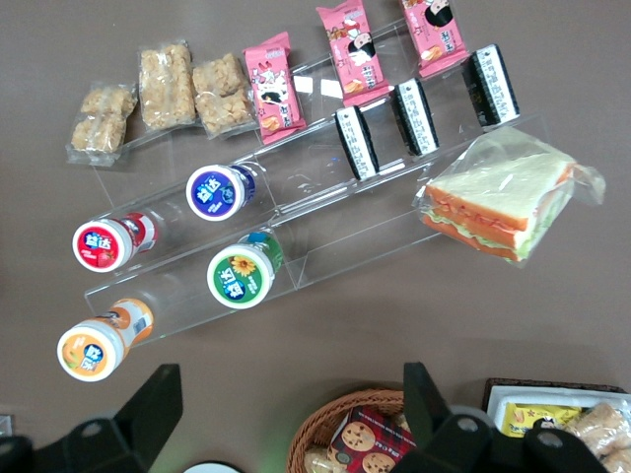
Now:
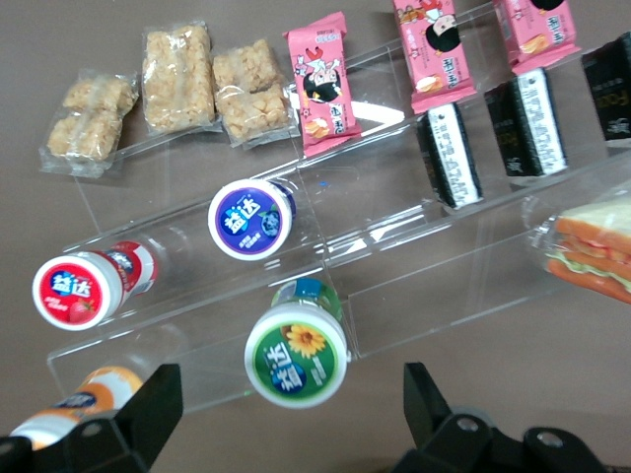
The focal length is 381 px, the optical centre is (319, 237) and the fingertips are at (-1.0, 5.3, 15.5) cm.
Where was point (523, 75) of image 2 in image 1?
[406, 82]
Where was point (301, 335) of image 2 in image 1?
[240, 262]
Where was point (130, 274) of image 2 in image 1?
[137, 234]
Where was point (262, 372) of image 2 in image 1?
[218, 287]
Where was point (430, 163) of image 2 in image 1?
[343, 148]
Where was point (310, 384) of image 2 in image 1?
[247, 293]
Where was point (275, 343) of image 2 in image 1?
[225, 268]
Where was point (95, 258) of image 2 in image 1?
[112, 223]
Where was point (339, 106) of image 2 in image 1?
[286, 106]
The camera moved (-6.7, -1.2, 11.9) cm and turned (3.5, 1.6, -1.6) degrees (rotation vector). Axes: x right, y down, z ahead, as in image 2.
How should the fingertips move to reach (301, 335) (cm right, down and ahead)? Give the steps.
In image 1: (240, 262)
Lens distortion: small
Corrected for the turn = (240, 262) rotated by (-3.5, -1.6, 1.6) degrees = (227, 283)
Shift in x = 227 − 301 = -74 px
Pixels from centre = 227 − 319 = -92 px
Depth = (focal length × move right − pixels from centre × move ahead) ÷ shift = (381 × (-6.7) − (-92) × 11.9) ÷ (-74) = (-2552.7 − (-1094.8)) ÷ (-74) = -1457.9 ÷ (-74) = 19.7 cm
Right of the camera = (x − centre x) × depth ÷ focal length = (301 − 319) × 19.7 ÷ 381 = -0.9 cm
Down from the camera = (y − centre y) × depth ÷ focal length = (335 − 237) × 19.7 ÷ 381 = 5.1 cm
Offset = (right, down, depth) − fingertips = (-0.9, 5.1, 19.7) − (-1.0, 5.3, 15.5) = (0.1, -0.2, 4.2) cm
Between the fingers? no
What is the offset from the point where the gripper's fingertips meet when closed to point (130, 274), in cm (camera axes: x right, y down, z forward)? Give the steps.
In image 1: (137, 234)
Lens distortion: small
Corrected for the turn = (137, 234) rotated by (-3.5, -1.6, 1.6) degrees = (123, 252)
Shift in y = 252 − 274 = -22 px
Pixels from centre = 252 − 237 = 15 px
Depth = (focal length × move down − pixels from centre × move ahead) ÷ shift = (381 × (-1.2) − 15 × 11.9) ÷ (-22) = (-457.2 − 178.5) ÷ (-22) = -635.7 ÷ (-22) = 28.9 cm
Right of the camera ≈ -14.5 cm
Down from the camera ≈ 2.9 cm
Offset = (right, down, depth) − fingertips = (-14.5, 2.9, 28.9) − (-1.0, 5.3, 15.5) = (-13.5, -2.4, 13.4) cm
Between the fingers? no
